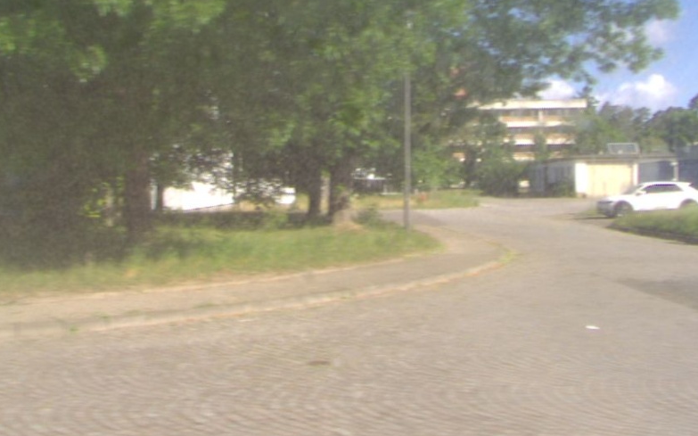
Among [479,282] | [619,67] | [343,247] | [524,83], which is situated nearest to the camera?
[479,282]

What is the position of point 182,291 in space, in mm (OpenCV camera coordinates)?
(-2403, 1000, 12425)

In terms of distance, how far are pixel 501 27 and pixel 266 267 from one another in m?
16.0

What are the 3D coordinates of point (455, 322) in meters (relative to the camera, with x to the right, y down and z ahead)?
(1.20, 1.15, 10.25)

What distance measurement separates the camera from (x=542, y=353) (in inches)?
323

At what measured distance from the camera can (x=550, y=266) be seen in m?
18.2

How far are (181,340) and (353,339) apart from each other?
1.79 m

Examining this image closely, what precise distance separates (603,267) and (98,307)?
10518 mm

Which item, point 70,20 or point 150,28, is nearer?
point 150,28

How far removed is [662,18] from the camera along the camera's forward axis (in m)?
22.1

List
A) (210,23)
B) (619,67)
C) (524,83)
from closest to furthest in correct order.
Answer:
(210,23) → (619,67) → (524,83)

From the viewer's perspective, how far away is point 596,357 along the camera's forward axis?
26.5 feet

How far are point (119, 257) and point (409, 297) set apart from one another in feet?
15.5

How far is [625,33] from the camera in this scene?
79.9 ft

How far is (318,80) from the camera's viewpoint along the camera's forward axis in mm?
14675

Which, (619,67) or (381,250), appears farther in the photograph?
(619,67)

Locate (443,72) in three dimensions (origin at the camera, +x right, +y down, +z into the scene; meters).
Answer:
(2.48, -3.73, 23.52)

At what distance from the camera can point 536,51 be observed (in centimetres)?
2708

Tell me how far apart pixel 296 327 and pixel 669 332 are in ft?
12.9

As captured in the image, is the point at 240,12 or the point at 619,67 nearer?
the point at 240,12

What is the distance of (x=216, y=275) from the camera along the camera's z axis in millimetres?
13545

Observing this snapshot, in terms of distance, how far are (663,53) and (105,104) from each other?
17.7m

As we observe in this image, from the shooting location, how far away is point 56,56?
9464 mm
